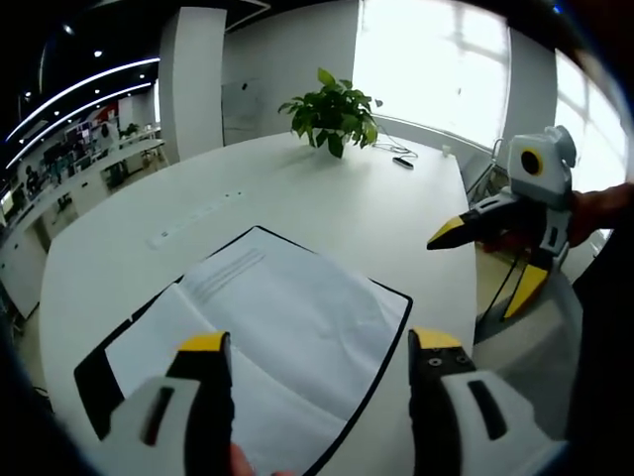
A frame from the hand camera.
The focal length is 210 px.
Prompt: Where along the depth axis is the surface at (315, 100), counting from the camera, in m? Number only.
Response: 0.692

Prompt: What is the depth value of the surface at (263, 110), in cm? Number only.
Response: 253.3

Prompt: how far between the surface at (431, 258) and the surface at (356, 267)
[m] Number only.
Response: 0.159

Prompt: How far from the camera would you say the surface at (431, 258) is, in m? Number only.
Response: 0.362

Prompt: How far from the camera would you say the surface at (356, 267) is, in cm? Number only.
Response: 33.6

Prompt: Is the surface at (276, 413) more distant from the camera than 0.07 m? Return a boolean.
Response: True

